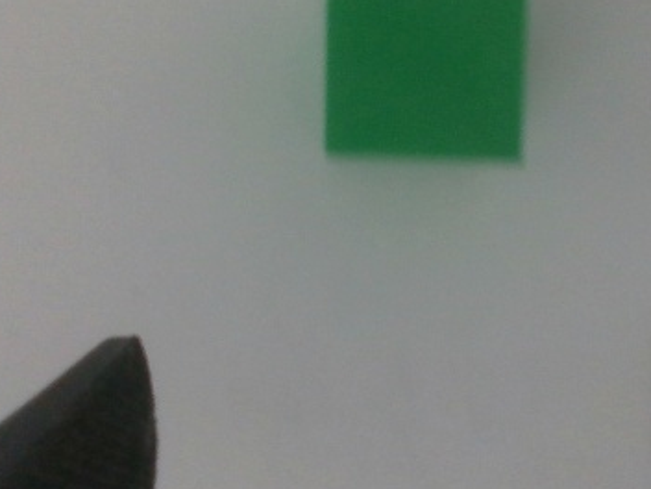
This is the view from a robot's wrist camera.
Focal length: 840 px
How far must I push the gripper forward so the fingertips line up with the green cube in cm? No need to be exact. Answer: 9 cm.
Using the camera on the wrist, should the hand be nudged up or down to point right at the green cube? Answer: Up.
